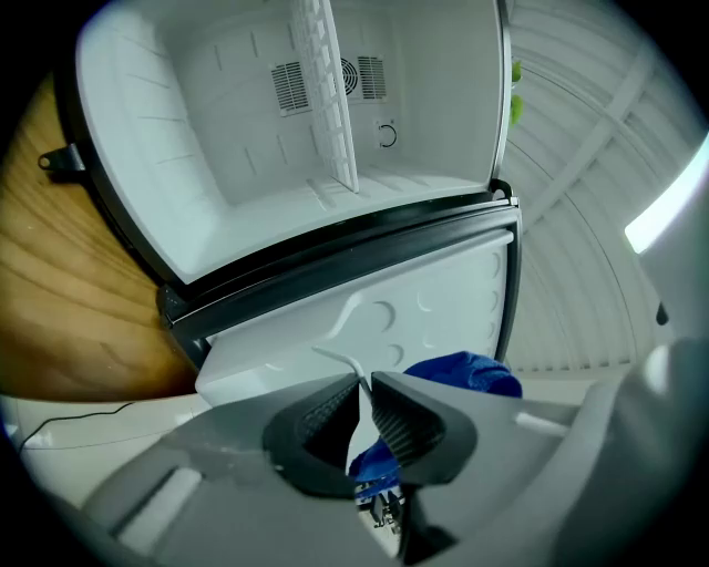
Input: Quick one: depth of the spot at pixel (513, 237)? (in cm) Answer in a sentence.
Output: From the lens, the spot at pixel (513, 237) is about 18.7 cm away.
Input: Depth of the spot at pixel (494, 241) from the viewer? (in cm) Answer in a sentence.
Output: From the viewpoint of this photo, the spot at pixel (494, 241) is 17.3 cm away.
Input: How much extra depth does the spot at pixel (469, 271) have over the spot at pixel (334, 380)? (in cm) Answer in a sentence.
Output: Compared with the spot at pixel (334, 380), the spot at pixel (469, 271) is farther from the lens by 10.6 cm.
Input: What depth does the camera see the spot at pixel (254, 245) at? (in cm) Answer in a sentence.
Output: From the viewpoint of this photo, the spot at pixel (254, 245) is 13.1 cm away.
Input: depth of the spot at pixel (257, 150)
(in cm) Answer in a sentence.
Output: From the viewpoint of this photo, the spot at pixel (257, 150) is 21.8 cm away.
